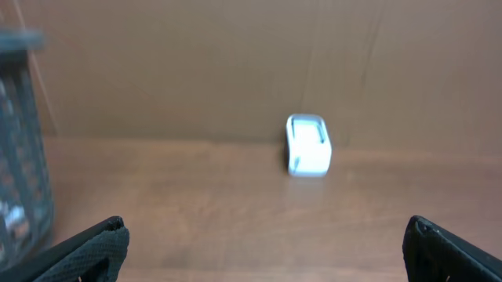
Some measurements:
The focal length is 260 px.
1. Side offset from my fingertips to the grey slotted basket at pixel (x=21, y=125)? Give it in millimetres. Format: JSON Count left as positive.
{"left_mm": 257}
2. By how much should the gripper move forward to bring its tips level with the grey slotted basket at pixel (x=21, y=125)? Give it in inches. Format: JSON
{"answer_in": 7.5}
